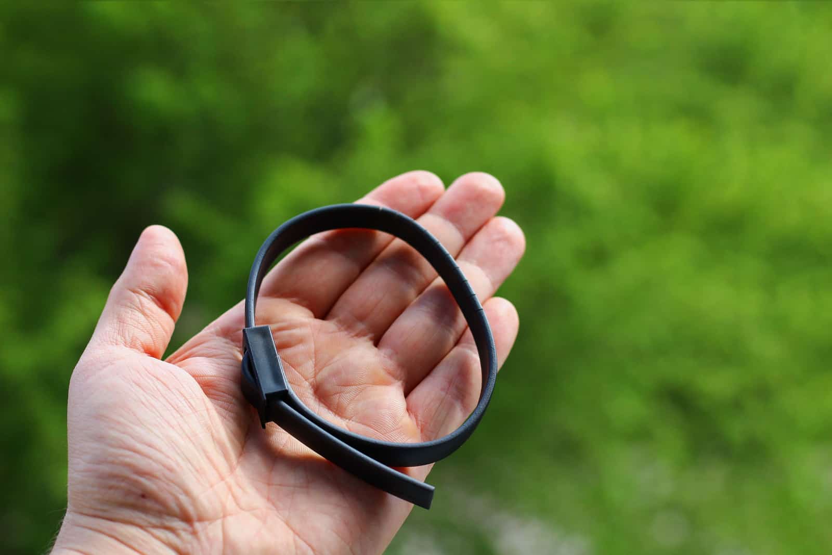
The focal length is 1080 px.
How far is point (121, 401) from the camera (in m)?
0.399
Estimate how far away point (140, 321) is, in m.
0.428
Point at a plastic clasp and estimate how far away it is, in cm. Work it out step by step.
Location: (261, 370)
Edge pixels: (257, 325), (264, 427)
Apparent span = √((264 - 257)² + (427 - 325)²) = 102 px
True span ≈ 4.0 cm
Depth = focal length · true span / apparent span = 1080 · 4.0 / 102 = 42.4 cm
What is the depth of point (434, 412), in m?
0.452
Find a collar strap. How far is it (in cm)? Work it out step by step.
Location: (307, 421)
Edge pixels: (329, 206), (382, 488)
Apparent span = √((382 - 329)² + (488 - 206)²) = 287 px
True span ≈ 11.3 cm
Depth = focal length · true span / apparent span = 1080 · 11.3 / 287 = 42.5 cm
